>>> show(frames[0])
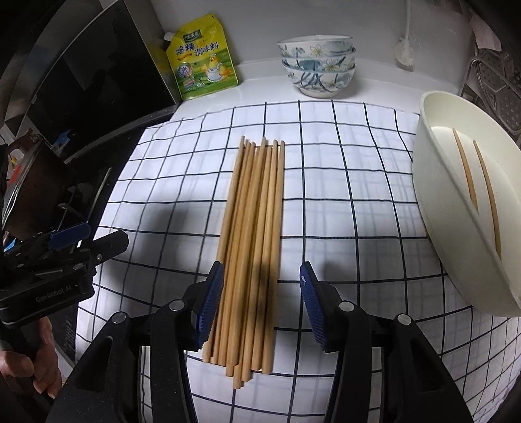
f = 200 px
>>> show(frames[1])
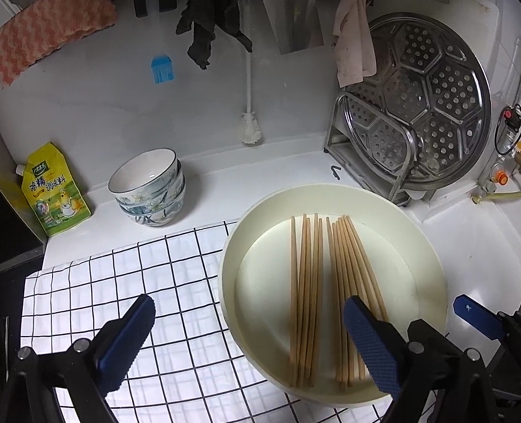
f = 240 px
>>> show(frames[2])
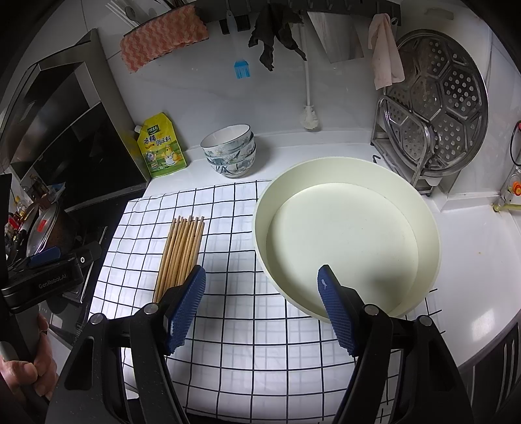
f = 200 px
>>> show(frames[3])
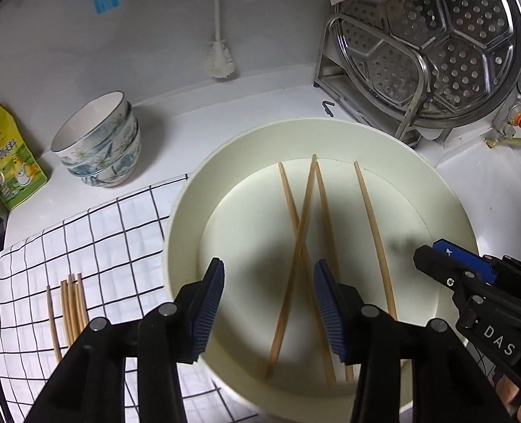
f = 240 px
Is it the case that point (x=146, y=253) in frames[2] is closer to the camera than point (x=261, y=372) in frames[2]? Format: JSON {"result": false}
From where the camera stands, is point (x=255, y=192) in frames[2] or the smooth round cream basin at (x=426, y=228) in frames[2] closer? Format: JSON {"result": "smooth round cream basin at (x=426, y=228) in frames[2]"}
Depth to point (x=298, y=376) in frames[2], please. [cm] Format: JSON {"result_cm": 20.9}
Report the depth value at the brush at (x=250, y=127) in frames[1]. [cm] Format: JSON {"result_cm": 42.9}
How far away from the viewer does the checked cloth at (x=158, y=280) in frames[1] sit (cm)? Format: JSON {"result_cm": 30.5}
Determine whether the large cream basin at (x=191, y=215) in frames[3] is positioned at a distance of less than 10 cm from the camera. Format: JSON {"result": false}
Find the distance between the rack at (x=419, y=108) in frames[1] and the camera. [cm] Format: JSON {"result_cm": 28.6}
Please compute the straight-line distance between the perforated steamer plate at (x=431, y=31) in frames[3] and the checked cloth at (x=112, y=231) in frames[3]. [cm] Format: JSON {"result_cm": 47.0}
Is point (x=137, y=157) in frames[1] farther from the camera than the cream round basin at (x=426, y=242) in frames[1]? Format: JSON {"result": true}
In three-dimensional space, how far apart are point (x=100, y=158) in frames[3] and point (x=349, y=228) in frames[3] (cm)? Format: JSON {"result_cm": 28.6}
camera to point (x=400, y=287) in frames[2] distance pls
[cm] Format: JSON {"result_cm": 23.5}
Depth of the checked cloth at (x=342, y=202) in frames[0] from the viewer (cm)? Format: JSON {"result_cm": 18.1}
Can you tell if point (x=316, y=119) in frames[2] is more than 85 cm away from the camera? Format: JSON {"result": false}
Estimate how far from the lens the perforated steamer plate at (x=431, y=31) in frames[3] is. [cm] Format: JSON {"result_cm": 17.7}
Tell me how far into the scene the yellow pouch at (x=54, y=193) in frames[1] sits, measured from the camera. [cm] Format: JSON {"result_cm": 32.6}
